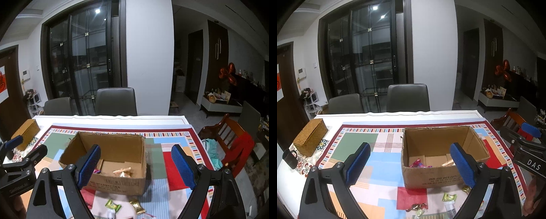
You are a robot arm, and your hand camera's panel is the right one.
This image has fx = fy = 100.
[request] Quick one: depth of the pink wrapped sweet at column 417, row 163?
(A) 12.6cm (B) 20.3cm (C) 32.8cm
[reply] (C)
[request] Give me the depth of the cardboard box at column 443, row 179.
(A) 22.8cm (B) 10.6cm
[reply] (A)
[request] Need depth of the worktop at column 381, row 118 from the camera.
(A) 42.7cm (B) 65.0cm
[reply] (B)
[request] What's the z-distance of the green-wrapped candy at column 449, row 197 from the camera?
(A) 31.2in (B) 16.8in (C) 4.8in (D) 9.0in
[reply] (D)
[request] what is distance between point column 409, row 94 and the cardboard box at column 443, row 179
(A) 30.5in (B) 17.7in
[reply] (A)
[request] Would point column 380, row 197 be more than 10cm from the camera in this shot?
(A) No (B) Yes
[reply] (B)
